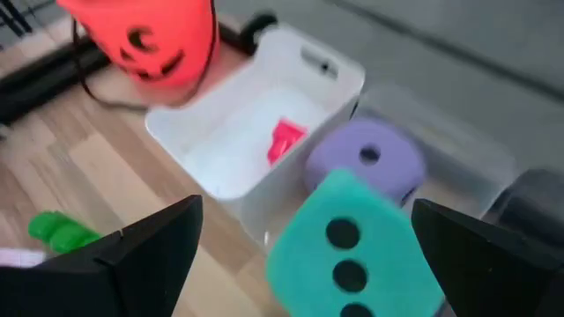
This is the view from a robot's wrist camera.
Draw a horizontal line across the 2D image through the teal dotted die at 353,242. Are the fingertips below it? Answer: no
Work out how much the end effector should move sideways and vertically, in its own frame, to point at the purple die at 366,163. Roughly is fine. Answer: 6 centimeters right and 3 centimeters down
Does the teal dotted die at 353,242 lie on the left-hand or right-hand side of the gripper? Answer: right
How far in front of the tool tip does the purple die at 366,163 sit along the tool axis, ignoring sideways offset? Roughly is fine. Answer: around 12 centimeters
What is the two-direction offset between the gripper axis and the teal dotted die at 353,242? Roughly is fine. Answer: 3 centimeters right and 4 centimeters down
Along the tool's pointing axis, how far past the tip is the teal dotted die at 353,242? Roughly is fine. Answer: around 3 centimeters
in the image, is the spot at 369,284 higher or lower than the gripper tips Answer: lower
